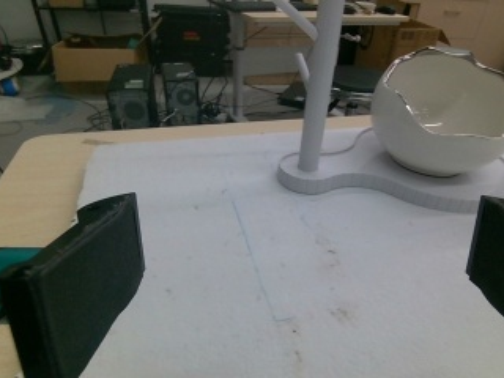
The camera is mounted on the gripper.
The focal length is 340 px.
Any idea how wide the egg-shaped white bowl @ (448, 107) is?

About 12.6 centimeters

